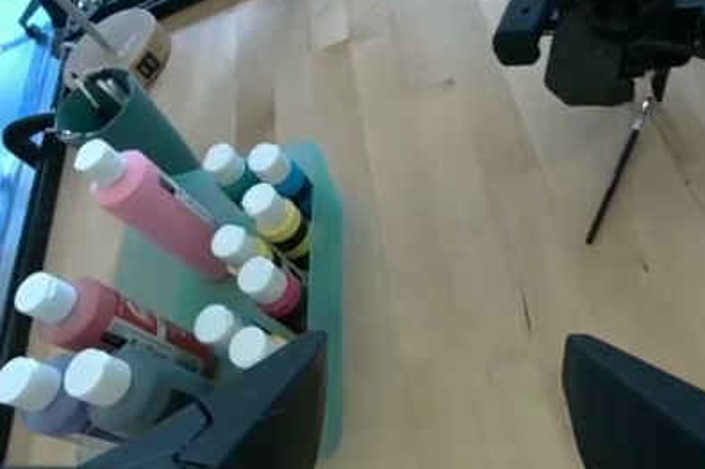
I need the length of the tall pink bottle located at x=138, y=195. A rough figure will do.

15 cm

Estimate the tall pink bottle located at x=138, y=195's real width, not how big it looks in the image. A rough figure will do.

4 cm

